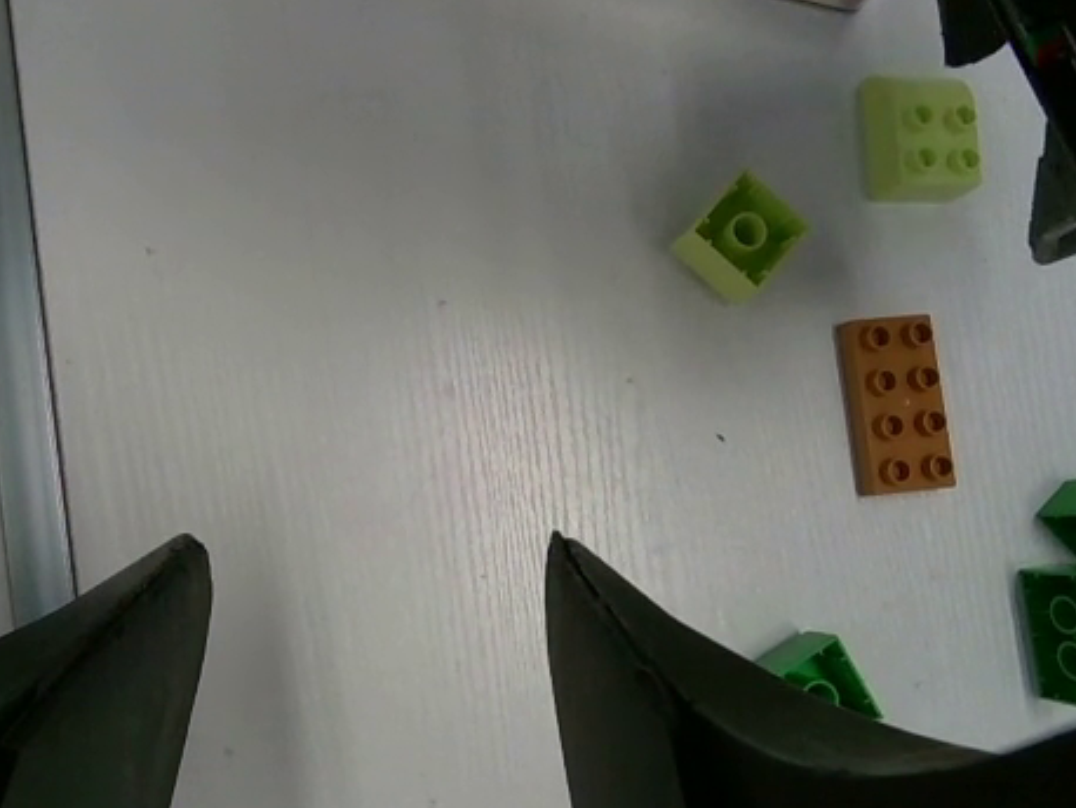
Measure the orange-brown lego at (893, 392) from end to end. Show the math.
True span ≈ 6.1 cm
Edge pixels: (883, 321), (908, 490)
Span in the image = √((908 − 883)² + (490 − 321)²) = 171 px
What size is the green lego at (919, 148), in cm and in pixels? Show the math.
True span ≈ 4.3 cm
Edge pixels: (919, 81), (919, 200)
Span in the image = 200 − 81 = 119 px
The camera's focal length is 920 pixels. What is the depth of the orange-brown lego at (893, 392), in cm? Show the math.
Depth = focal length × true span / span in the image = 920 × 6.1 / 171 = 32.8 cm
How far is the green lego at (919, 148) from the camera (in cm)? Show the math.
Depth = focal length × true span / span in the image = 920 × 4.3 / 119 = 33.2 cm
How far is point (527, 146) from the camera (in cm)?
33.2
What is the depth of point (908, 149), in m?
0.327
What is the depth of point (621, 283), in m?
0.331
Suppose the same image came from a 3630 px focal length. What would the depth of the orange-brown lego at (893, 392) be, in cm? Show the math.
Depth = focal length × true span / span in the image = 3630 × 6.1 / 171 = 129.5 cm
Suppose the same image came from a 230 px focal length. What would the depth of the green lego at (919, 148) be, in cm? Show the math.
Depth = focal length × true span / span in the image = 230 × 4.3 / 119 = 8.3 cm
